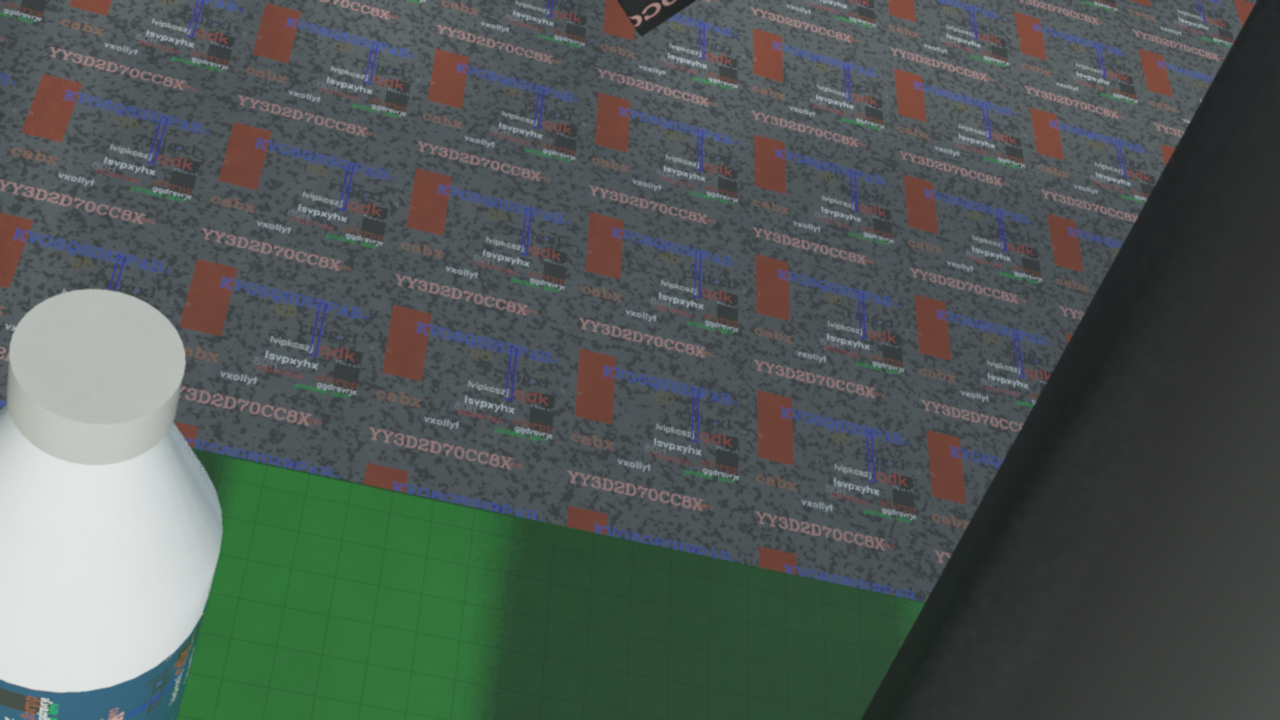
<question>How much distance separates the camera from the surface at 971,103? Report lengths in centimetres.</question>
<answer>200.5 cm.</answer>
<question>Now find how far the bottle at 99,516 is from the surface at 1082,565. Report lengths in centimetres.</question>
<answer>19.0 cm.</answer>
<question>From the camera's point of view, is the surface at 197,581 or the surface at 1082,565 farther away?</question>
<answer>The surface at 197,581.</answer>
